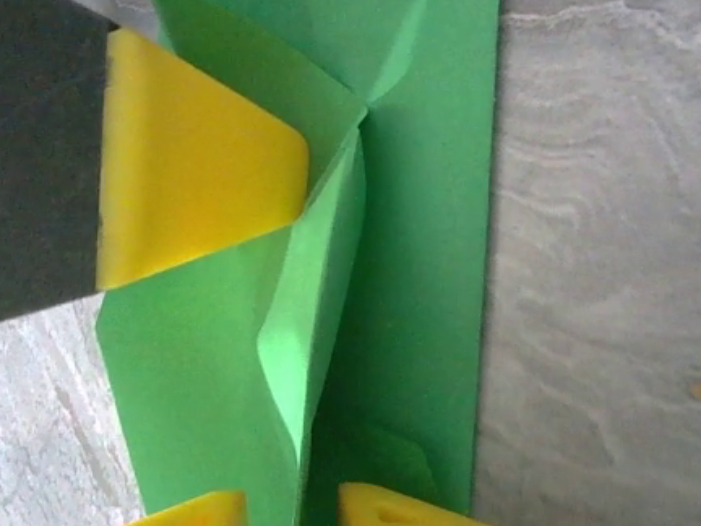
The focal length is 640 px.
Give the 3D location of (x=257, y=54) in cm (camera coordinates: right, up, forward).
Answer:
(-1.9, 4.1, 12.5)

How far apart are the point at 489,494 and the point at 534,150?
50 millimetres

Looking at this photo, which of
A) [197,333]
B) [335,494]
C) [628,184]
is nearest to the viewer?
[628,184]

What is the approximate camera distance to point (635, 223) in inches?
3.32

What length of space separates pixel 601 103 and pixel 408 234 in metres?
0.034

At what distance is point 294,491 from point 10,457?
141mm

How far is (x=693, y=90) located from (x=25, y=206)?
8.5 cm

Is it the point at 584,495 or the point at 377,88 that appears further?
the point at 377,88

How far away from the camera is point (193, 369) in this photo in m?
0.139

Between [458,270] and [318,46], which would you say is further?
[318,46]

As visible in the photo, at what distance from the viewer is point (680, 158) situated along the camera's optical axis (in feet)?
0.267

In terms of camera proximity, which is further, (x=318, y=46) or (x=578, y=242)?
(x=318, y=46)

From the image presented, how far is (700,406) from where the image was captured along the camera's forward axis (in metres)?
0.078

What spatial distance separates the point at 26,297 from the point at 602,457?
0.259 ft

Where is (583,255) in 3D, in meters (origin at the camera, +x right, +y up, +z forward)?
(0.031, 0.001, 0.088)

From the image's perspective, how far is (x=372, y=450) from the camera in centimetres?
10.7

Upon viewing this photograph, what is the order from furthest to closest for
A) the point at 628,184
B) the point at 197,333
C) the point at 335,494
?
1. the point at 197,333
2. the point at 335,494
3. the point at 628,184

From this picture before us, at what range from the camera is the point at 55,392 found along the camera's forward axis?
0.186 metres

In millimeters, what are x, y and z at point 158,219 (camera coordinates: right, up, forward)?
(-27, 6, 87)

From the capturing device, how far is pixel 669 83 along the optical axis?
8.3 cm

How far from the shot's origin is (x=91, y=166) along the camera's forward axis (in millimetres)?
82

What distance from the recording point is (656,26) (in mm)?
84

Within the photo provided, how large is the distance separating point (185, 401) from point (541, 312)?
0.274 feet
